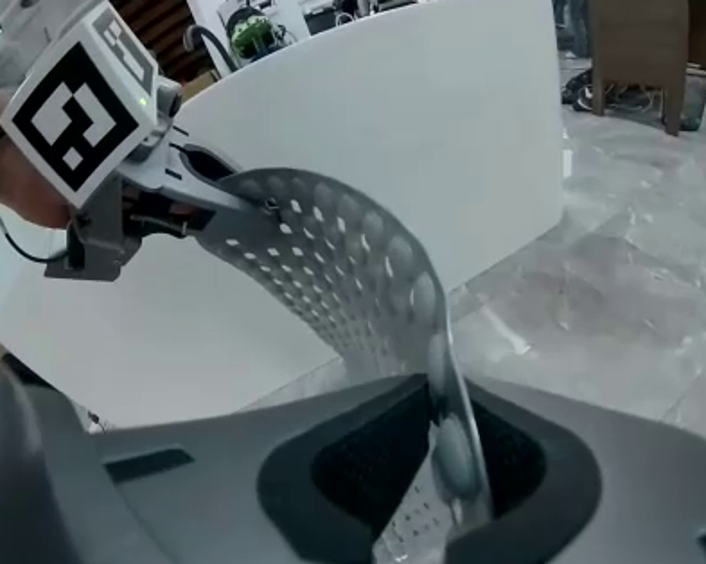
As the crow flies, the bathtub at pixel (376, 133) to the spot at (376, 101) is 5 cm.
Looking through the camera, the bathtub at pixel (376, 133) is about 38 cm away.
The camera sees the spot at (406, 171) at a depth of 43 cm.
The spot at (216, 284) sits 48 cm from the camera.
